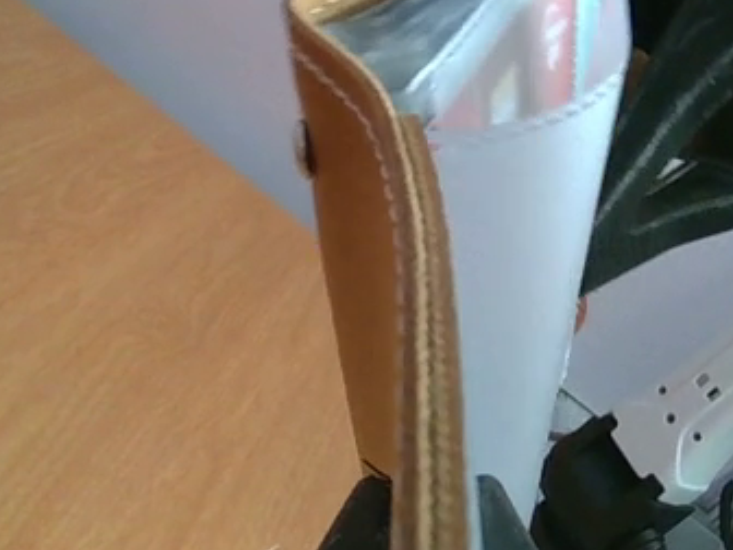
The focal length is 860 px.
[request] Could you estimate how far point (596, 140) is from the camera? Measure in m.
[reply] ~0.117 m
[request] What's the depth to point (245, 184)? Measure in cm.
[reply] ~79.8 cm
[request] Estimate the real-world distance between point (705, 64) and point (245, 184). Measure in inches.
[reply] ~26.8 in
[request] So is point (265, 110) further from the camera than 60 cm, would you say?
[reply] yes
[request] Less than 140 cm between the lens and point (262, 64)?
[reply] yes
